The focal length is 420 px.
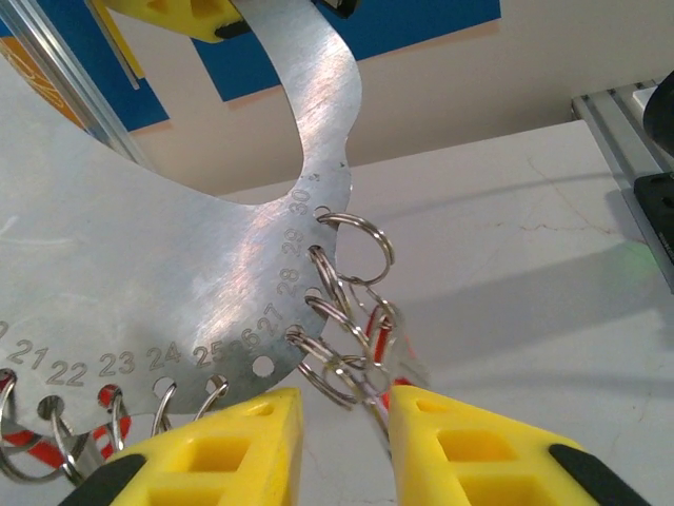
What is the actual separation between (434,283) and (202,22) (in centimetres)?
31.0

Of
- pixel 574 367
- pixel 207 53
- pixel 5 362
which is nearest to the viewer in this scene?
pixel 5 362

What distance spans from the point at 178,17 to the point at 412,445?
0.391ft

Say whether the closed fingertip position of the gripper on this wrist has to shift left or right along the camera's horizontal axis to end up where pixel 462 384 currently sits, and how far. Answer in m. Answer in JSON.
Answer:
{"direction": "right", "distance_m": 0.090}

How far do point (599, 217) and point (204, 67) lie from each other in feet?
1.87

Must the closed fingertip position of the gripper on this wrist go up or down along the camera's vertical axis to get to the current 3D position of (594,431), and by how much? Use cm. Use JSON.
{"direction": "down", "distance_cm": 7.4}

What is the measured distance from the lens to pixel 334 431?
0.31 m

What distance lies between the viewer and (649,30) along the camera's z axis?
0.49 metres

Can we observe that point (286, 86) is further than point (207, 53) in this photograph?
No

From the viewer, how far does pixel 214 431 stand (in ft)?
0.24

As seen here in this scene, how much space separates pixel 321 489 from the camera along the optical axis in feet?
0.91

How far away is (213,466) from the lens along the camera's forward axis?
0.234 feet

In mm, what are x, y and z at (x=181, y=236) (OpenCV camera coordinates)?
(-32, -3, 84)

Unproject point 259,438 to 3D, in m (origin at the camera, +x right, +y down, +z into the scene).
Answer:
(-0.013, 0.031, 0.069)

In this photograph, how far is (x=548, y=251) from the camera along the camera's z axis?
1.197 ft

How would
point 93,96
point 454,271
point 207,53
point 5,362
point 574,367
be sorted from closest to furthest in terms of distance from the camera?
point 5,362
point 574,367
point 454,271
point 207,53
point 93,96

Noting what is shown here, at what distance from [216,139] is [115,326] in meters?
0.69

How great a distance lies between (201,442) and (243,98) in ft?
2.15

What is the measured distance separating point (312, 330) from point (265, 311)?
0.01 m

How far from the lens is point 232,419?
0.07 metres

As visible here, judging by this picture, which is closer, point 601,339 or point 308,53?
point 308,53

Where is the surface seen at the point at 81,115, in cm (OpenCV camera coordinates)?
(-43.5, -23.3, 69.7)

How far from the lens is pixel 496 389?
0.29 meters

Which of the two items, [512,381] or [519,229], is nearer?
[512,381]

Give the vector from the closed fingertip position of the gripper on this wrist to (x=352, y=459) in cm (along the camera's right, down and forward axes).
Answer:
(0.9, 10.9, 19.3)

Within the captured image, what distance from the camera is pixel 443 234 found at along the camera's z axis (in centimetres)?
43.0

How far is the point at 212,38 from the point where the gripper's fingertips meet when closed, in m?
0.11
